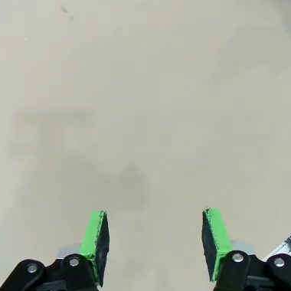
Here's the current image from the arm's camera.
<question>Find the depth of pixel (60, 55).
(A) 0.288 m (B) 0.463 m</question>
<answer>(A) 0.288 m</answer>
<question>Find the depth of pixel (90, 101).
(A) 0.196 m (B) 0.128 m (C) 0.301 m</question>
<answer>(C) 0.301 m</answer>
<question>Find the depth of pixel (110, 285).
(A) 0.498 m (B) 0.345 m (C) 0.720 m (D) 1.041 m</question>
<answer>(B) 0.345 m</answer>
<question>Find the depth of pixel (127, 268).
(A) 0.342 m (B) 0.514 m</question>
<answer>(A) 0.342 m</answer>
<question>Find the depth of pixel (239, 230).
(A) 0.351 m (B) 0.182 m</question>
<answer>(A) 0.351 m</answer>
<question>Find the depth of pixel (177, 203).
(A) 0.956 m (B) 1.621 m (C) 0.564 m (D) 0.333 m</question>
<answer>(D) 0.333 m</answer>
